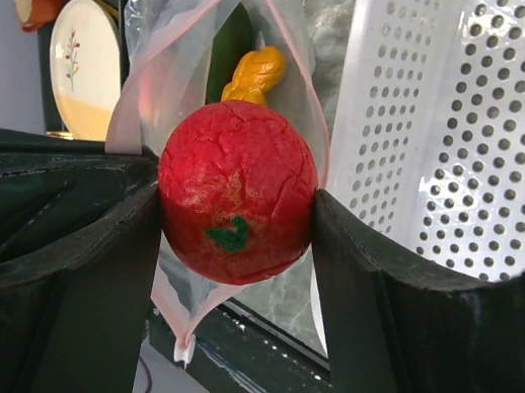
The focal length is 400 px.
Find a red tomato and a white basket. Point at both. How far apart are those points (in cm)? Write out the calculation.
Red tomato: pixel (238, 170), depth ~ 12.2 cm
White basket: pixel (450, 134), depth ~ 26.4 cm
Difference in the image plane ~ 13.8 cm
Depth difference = 26.4 - 12.2 = 14.2 cm
Distance = sqrt(difference in the image plane**2 + depth difference**2) = sqrt(13.8**2 + 14.2**2) = 19.8 cm
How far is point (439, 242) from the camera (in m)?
0.280
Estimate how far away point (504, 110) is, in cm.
24.2
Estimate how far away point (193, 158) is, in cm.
12.7
